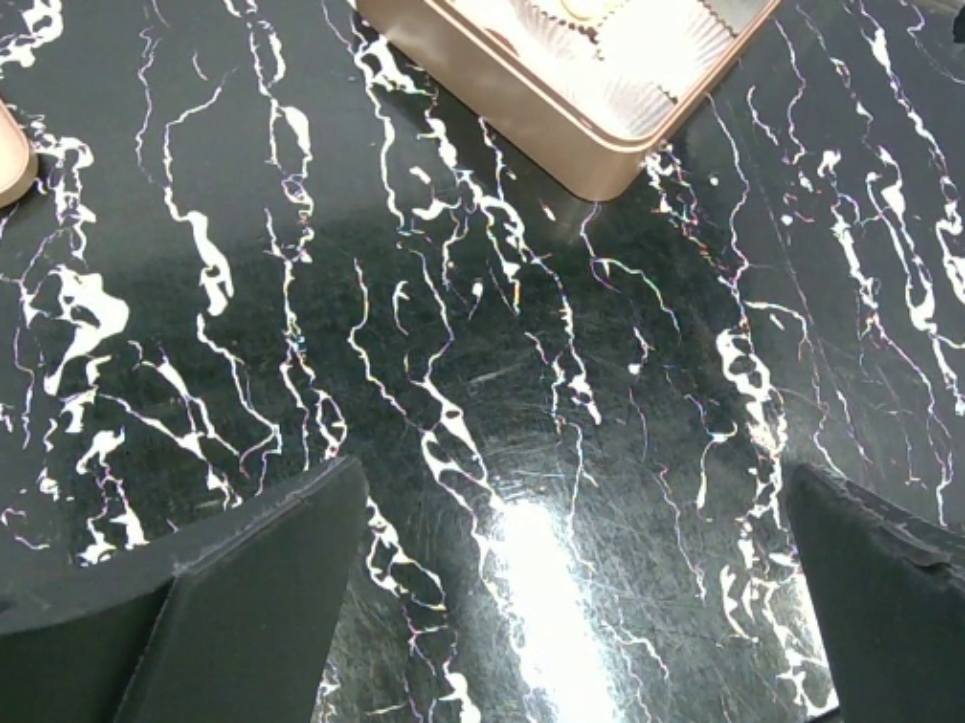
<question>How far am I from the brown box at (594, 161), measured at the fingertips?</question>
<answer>Estimated at 25.8 cm.</answer>
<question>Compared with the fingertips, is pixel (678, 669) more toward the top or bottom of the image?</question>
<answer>Pixel (678, 669) is nearer the bottom of the image than the fingertips.</answer>
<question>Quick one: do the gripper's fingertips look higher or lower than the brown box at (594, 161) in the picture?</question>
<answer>In the picture, the gripper's fingertips appear lower than the brown box at (594, 161).</answer>
